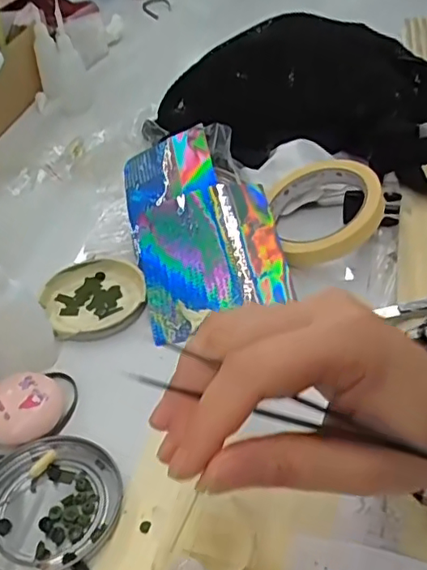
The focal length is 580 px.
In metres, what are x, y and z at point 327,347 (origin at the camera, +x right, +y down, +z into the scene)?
(0.038, 0.021, 0.193)

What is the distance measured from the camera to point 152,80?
3.810 feet

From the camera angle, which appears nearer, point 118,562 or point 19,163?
point 118,562

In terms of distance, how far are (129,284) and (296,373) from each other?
26.4 cm

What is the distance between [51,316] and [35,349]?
5.8 cm

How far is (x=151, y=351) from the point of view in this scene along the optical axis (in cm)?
38.8

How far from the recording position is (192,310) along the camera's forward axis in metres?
0.405

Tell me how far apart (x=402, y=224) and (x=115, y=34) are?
596 millimetres

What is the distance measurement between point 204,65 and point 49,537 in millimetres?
486

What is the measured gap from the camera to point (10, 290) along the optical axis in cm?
35.1

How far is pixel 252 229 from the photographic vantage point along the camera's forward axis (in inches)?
16.87

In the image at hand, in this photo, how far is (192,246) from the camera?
43.7 cm

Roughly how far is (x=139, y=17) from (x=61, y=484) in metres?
0.955

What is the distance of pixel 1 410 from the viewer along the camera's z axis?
1.074ft

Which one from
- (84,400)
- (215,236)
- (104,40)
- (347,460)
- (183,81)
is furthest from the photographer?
(104,40)

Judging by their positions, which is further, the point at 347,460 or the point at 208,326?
the point at 208,326

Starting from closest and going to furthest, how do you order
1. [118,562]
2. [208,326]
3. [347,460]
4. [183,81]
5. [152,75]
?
[347,460] < [208,326] < [118,562] < [183,81] < [152,75]

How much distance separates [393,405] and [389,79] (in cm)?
47.0

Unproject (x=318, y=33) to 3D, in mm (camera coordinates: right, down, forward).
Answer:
(103, -245, 581)

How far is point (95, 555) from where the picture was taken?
0.923 feet

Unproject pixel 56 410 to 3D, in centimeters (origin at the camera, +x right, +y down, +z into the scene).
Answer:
(-9.3, 7.4, 33.7)

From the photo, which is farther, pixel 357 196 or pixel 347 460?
pixel 357 196

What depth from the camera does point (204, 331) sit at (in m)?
0.223
